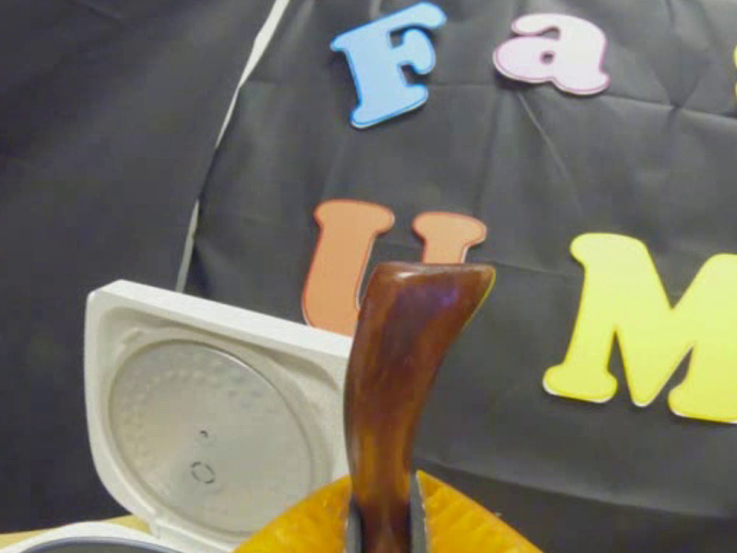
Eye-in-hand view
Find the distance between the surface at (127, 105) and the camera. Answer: 73.0 centimetres
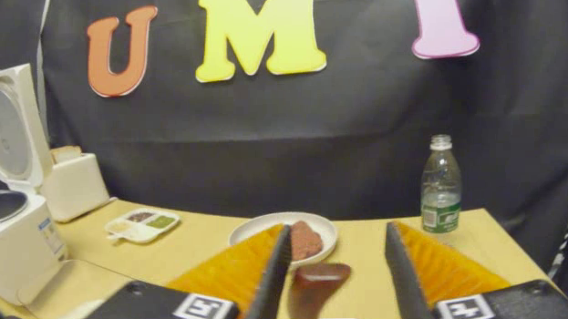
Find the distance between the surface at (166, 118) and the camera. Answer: 76.2 centimetres
